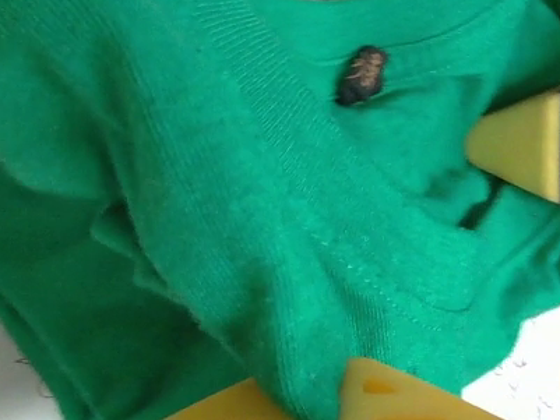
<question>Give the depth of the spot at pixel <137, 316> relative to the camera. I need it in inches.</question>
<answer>7.6</answer>
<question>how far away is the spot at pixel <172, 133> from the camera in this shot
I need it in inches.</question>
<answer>2.9</answer>
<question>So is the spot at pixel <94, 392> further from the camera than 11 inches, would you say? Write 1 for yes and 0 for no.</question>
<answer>0</answer>
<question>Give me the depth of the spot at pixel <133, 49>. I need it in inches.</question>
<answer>2.8</answer>
